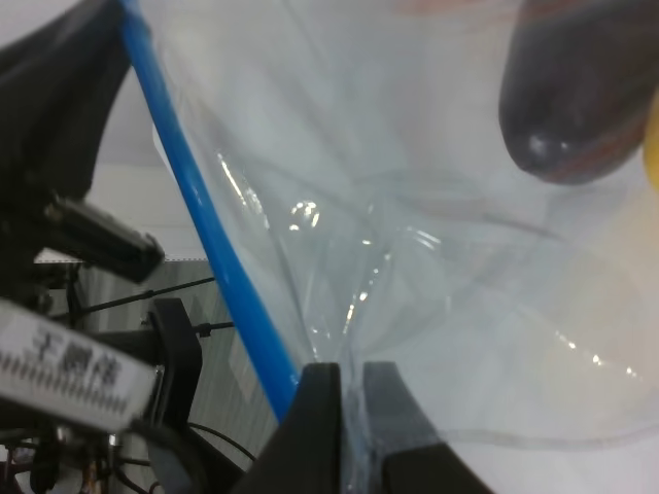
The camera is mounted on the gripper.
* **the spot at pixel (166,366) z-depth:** 59.6 cm
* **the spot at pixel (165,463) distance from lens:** 63.6 cm
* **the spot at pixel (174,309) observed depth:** 64.6 cm
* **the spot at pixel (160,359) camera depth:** 60.7 cm
